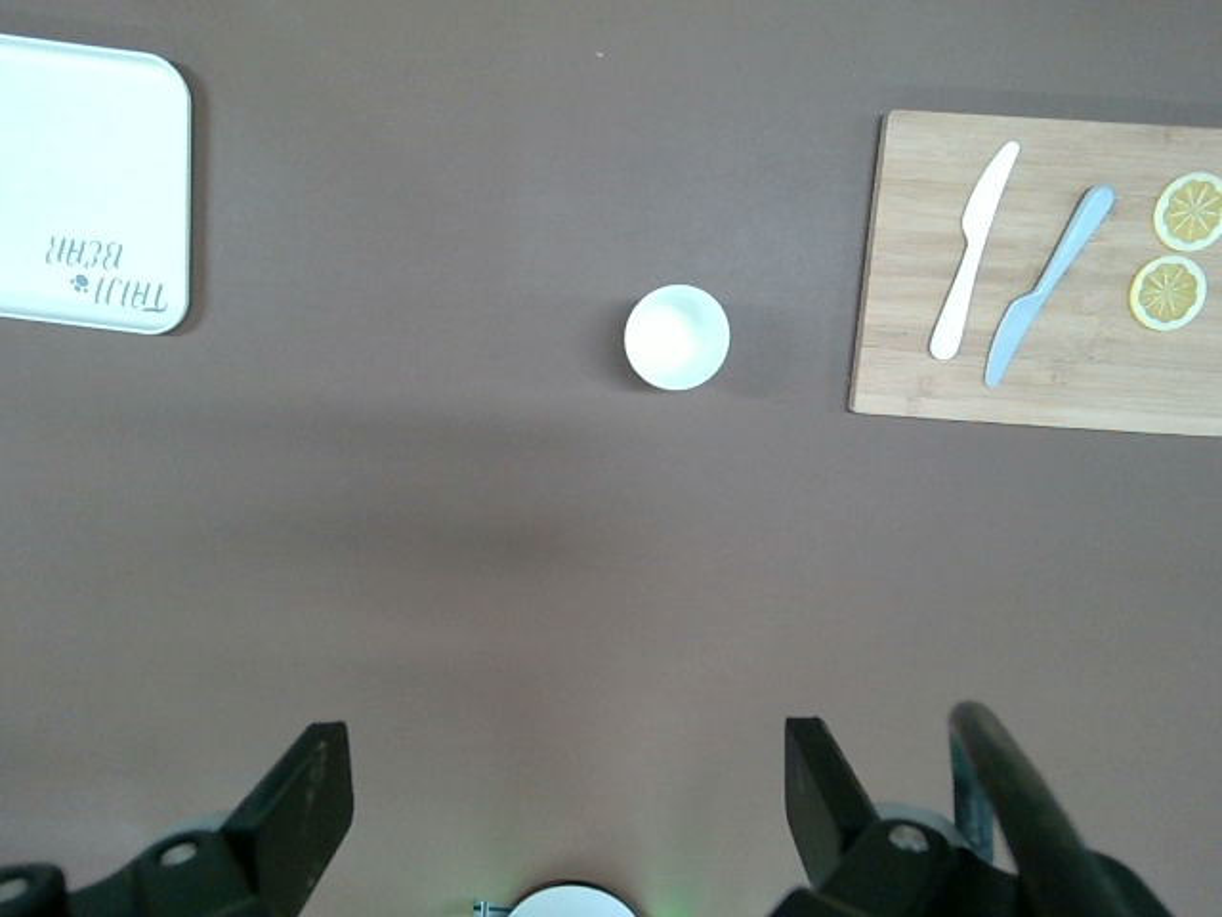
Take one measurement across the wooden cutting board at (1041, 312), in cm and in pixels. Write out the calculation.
Real size: about 23.8 cm
Edge pixels: (1035, 425), (1053, 122)
Size in pixels = sqrt((1053 - 1035)^2 + (425 - 122)^2) = 304 px
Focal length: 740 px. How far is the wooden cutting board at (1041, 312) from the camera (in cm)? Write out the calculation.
Distance = focal length * real size / size in pixels = 740 * 23.8 / 304 = 57.9 cm
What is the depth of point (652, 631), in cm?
66.9
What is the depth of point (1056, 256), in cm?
58.6
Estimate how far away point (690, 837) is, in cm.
70.7
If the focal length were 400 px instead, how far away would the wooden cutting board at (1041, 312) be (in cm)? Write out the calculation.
Distance = focal length * real size / size in pixels = 400 * 23.8 / 304 = 31.3 cm
